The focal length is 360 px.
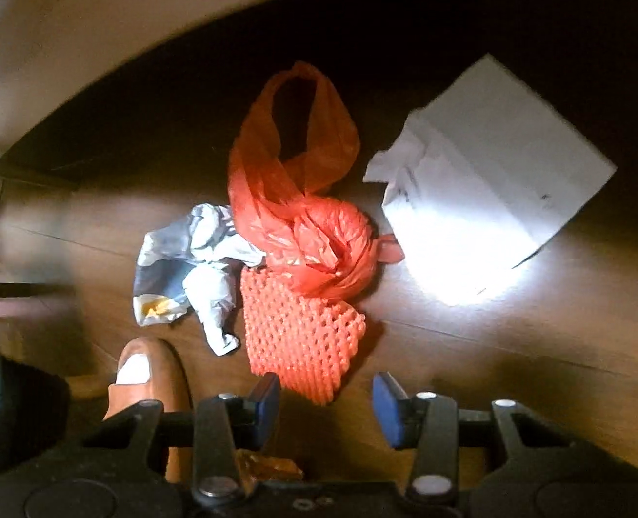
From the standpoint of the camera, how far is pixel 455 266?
0.224 metres

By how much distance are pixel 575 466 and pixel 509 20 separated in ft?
0.948

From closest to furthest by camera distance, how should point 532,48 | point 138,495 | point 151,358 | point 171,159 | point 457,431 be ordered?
point 138,495, point 457,431, point 532,48, point 151,358, point 171,159

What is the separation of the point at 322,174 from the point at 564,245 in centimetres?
16.9

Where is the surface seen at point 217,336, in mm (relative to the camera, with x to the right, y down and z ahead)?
(-86, 64, 294)

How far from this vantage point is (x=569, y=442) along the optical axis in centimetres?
6.0

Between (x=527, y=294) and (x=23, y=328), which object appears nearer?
(x=527, y=294)

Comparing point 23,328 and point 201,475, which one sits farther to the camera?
point 23,328

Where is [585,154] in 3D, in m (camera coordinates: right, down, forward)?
(0.171, -0.073, 0.183)

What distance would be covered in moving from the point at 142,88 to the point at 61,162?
292 mm

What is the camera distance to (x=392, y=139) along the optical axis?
0.813ft

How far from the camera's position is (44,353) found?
23.35 inches

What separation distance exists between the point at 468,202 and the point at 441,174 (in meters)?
0.026

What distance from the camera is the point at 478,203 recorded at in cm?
21.8

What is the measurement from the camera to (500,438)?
67 mm

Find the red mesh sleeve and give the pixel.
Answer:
(300, 340)

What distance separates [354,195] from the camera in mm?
260

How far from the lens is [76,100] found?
0.551 m
